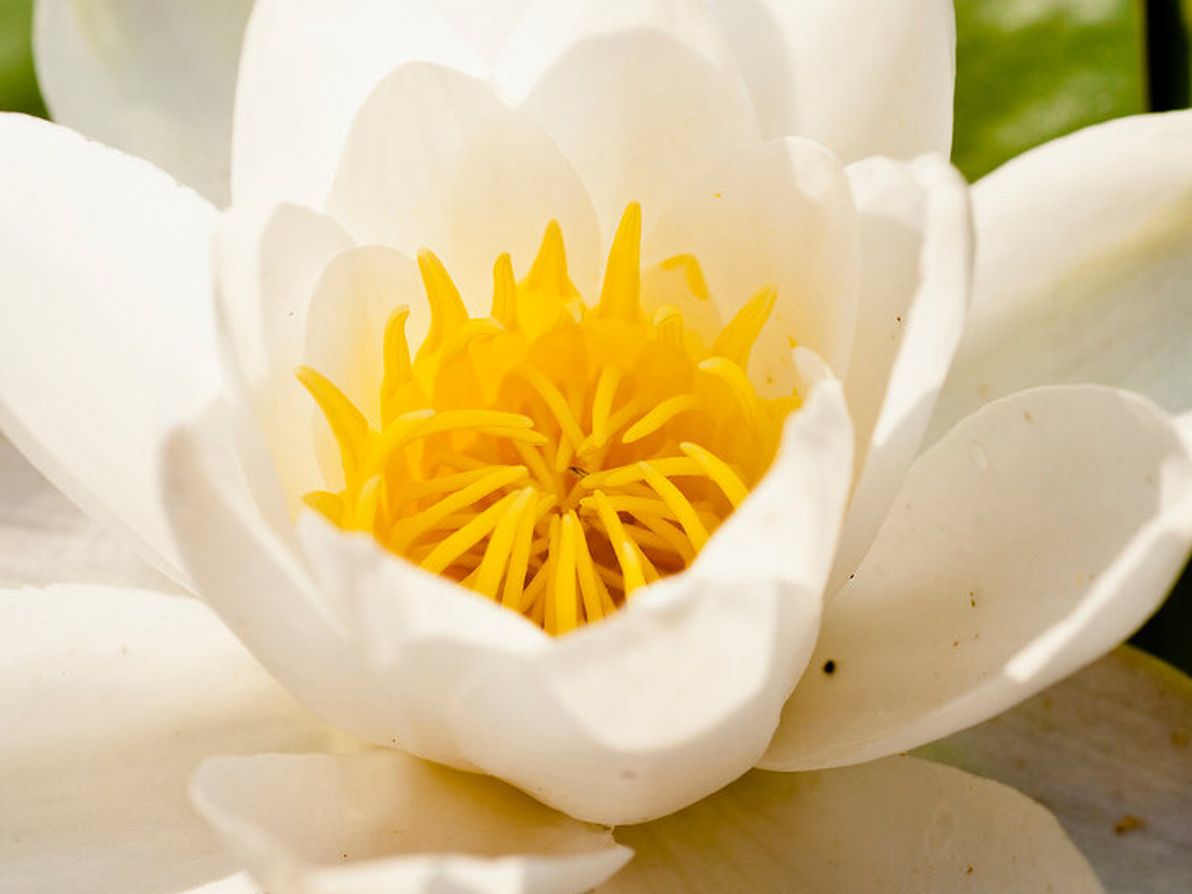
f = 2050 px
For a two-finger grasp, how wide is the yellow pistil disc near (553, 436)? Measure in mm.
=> 35 mm
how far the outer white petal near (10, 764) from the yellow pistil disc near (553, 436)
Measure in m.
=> 0.04 m
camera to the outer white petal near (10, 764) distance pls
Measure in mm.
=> 131 mm
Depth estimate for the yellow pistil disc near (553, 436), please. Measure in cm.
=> 15 cm
